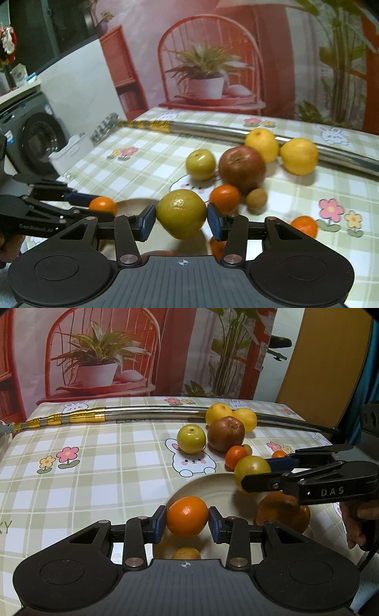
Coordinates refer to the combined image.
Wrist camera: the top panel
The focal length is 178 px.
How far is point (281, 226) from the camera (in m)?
0.076
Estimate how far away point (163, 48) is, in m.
0.599
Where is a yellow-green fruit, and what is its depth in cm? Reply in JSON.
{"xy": [181, 214], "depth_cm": 13.3}
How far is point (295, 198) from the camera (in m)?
0.206
